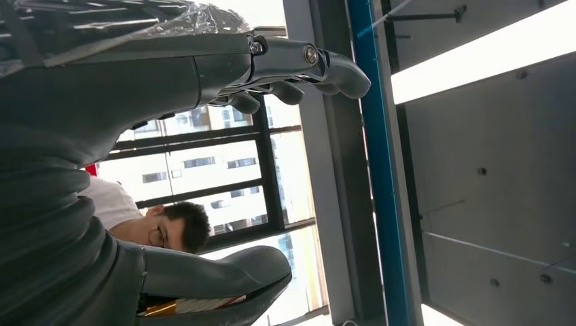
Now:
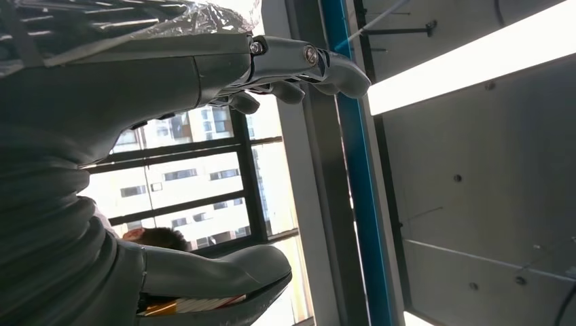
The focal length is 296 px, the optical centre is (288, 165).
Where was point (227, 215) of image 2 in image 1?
[244, 203]
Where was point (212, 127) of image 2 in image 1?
[231, 116]
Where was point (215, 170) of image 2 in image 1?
[233, 158]
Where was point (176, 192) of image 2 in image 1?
[194, 179]
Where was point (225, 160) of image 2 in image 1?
[243, 149]
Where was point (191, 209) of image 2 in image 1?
[209, 196]
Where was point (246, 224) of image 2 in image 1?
[263, 212]
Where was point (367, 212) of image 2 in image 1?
[387, 204]
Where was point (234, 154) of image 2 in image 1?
[253, 142]
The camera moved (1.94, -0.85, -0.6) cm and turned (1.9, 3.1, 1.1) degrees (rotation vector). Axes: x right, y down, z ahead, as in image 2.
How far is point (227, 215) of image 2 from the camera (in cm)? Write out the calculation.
In image 1: (244, 203)
Lens distortion: small
Corrected for the turn = (244, 203) rotated by (-1.9, -3.1, -1.1) degrees = (228, 214)
Shift in x = 228 − 227 = 1 px, too small to triangulate
Depth ≈ 271.9 cm
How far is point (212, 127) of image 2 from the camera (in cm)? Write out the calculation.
In image 1: (231, 116)
Lens distortion: small
Corrected for the turn = (231, 116) rotated by (-1.9, -3.1, -1.1) degrees = (214, 127)
Shift in x = 214 − 212 = 2 px, too small to triangulate
Depth ≈ 265.5 cm
